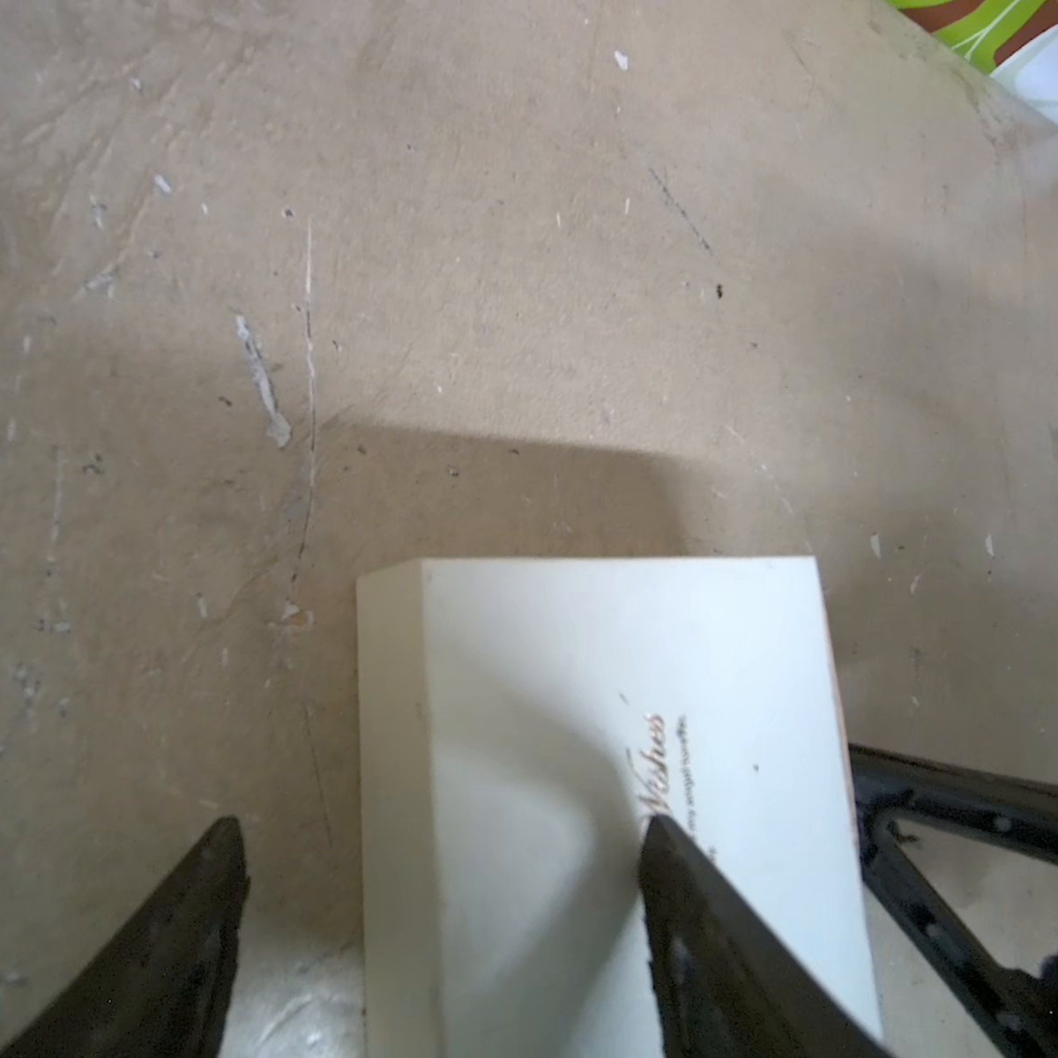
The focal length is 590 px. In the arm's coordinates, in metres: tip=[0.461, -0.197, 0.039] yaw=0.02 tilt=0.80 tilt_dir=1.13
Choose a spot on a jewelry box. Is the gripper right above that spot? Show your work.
Jewelry box: at (525, 689)
Spot straight below the gripper: (450, 855)
Offset right in the picture ≈ 0.006 m
Offset up in the picture ≈ 0.024 m
Picture right, in the arm's axes = (cos(yaw), sin(yaw)) = (cos(0.02), sin(0.02)) = (1.000, 0.020)
Picture up, in the arm's axes = (-sin(yaw), cos(yaw)) = (-0.020, 1.000)
Move = offset right × picture right + offset up × picture up = 0.006 × (1.000, 0.020) + 0.024 × (-0.020, 1.000) = (0.006, 0.024) m
New position = tip + move = (0.461, -0.197) + (0.006, 0.024) = (0.467, -0.173) m
Length of the move = √(0.006² + 0.024²) = 0.025 m
Lined up (within 0.02 m)? 0.025 ≥ 0.02, so no
